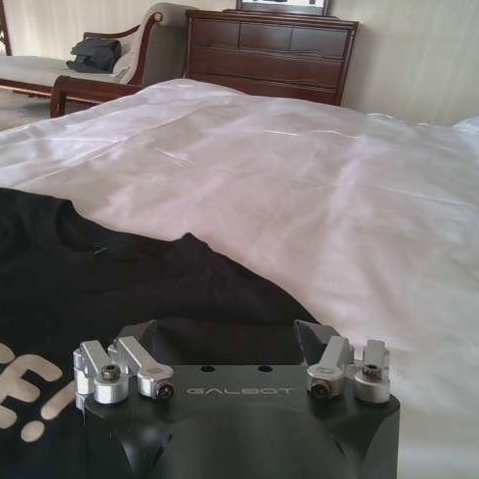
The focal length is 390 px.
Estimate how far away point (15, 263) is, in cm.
37.6
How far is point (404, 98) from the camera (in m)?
2.897
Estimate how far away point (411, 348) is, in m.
0.333
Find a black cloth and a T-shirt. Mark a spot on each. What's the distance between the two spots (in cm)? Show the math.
Black cloth: at (98, 55), depth ~ 302.8 cm
T-shirt: at (7, 279), depth ~ 35.5 cm
Gap in the image plane ~ 164.1 cm
Depth gap = 302.8 - 35.5 = 267.3 cm
Total distance = sqrt(gap in the image plane**2 + depth gap**2) = sqrt(164.1**2 + 267.3**2) = 313.7 cm
